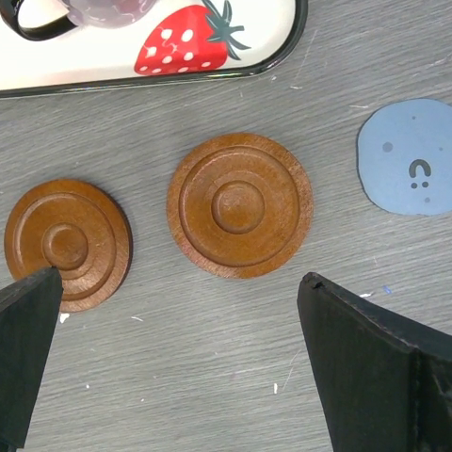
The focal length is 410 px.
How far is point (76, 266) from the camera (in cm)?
33.5
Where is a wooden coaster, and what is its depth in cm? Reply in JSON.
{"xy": [238, 190], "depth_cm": 30.9}
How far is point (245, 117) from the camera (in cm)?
31.1
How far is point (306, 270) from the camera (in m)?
0.313
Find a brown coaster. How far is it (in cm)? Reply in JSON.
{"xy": [66, 233], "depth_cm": 33.4}
